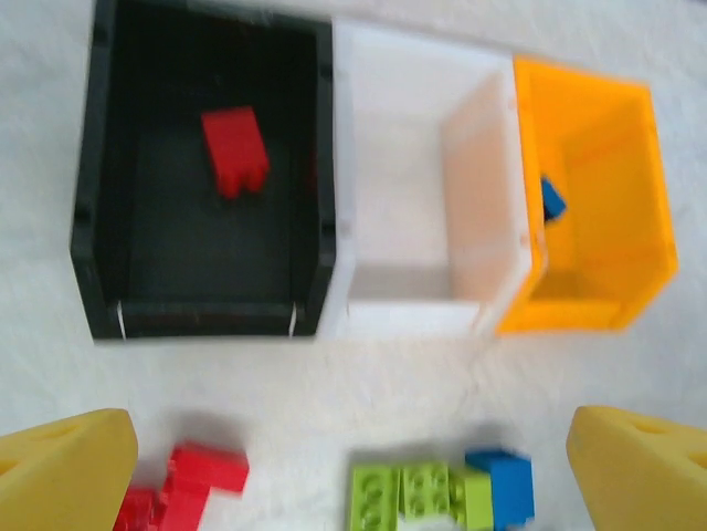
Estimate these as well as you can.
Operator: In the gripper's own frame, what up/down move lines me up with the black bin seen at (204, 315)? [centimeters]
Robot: down by 5.4 cm
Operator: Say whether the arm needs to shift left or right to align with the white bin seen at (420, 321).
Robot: right
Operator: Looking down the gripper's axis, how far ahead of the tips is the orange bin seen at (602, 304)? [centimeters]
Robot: roughly 19.8 cm
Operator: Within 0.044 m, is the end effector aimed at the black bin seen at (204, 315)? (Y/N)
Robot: N
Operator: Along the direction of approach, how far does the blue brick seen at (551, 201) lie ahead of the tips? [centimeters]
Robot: roughly 24.6 cm
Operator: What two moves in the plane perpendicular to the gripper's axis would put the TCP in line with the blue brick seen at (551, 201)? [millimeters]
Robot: right by 155 mm; down by 27 mm
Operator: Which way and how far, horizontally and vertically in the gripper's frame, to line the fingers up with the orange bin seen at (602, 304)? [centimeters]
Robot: right by 18.4 cm; down by 8.8 cm
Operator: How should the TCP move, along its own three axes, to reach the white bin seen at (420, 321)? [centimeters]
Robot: right by 4.6 cm; down by 7.9 cm; forward by 16.3 cm
